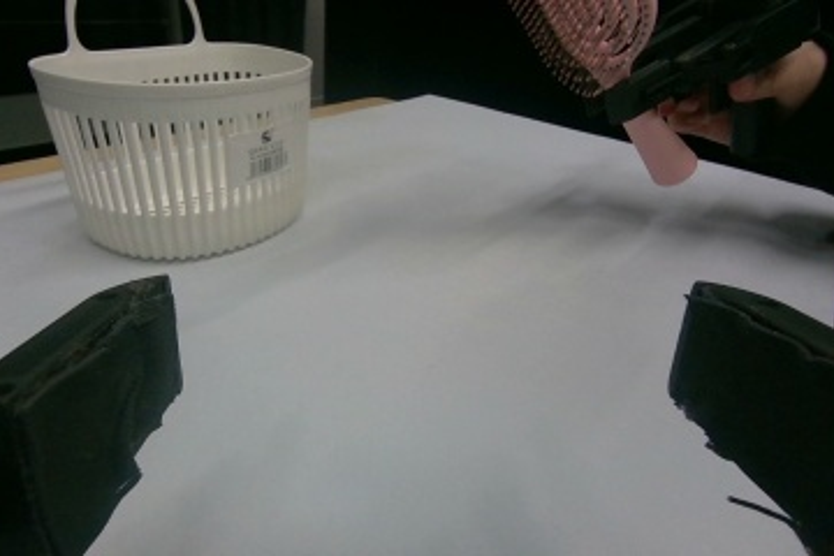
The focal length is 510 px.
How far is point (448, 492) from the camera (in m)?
0.179
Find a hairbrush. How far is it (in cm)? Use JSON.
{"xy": [587, 33], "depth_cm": 28.5}
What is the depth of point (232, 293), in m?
0.273
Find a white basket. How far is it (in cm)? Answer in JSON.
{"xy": [177, 121], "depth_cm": 25.0}
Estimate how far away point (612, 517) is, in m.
0.175
